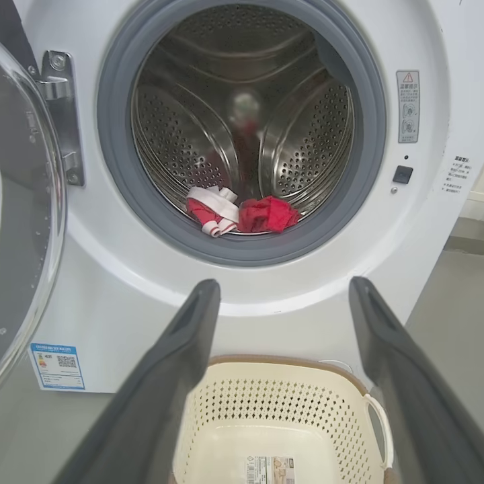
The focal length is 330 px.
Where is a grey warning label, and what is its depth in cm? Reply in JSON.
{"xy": [407, 76], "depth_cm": 35.9}
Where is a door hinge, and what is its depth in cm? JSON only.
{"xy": [54, 81], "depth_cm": 31.4}
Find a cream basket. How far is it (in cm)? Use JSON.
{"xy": [272, 407], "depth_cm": 56.7}
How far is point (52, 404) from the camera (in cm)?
53.8
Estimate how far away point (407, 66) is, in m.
0.353
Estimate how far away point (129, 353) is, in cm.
50.9
